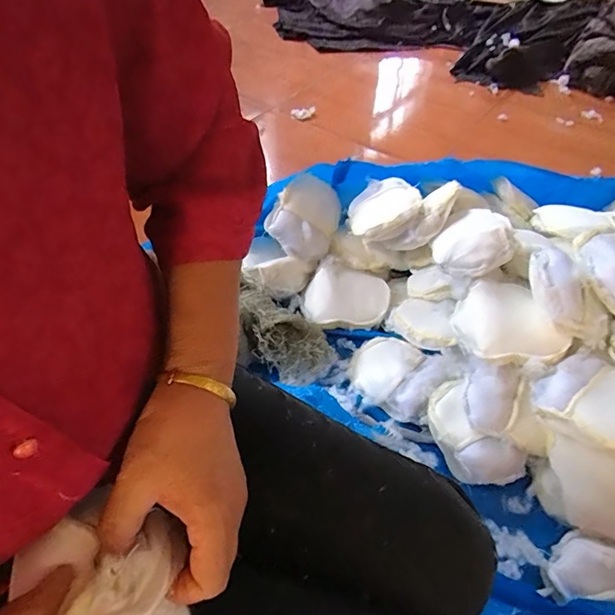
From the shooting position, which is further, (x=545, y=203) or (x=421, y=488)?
(x=545, y=203)

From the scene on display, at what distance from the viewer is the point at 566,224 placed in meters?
0.913

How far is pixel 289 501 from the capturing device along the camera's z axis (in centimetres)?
33.8

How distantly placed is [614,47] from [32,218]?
2357 mm

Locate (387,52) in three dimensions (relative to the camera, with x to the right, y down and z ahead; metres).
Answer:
(0.359, -1.135, 2.008)

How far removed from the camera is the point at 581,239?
2.745 feet

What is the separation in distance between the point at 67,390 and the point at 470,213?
0.808 m

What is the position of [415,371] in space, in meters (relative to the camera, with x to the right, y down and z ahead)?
(0.192, 0.115, 0.782)

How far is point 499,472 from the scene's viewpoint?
678 mm

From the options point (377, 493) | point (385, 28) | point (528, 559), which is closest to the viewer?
point (377, 493)

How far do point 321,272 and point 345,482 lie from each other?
0.653m

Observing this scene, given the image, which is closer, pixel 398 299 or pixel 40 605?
pixel 40 605

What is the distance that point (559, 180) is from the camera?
3.227ft

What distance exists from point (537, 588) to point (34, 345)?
0.702 meters

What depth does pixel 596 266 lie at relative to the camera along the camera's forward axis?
714 mm

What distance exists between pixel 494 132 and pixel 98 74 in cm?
178.1

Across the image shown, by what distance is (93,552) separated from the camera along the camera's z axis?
0.246 metres

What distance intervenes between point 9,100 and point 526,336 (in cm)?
67.3

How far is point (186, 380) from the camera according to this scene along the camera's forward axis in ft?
0.864

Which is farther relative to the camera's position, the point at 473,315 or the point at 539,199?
the point at 539,199

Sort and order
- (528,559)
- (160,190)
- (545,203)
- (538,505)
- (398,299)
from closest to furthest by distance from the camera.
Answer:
1. (160,190)
2. (528,559)
3. (538,505)
4. (398,299)
5. (545,203)

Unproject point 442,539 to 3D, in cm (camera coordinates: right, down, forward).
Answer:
(9.4, 16.1, 30.0)

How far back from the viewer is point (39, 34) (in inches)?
6.70
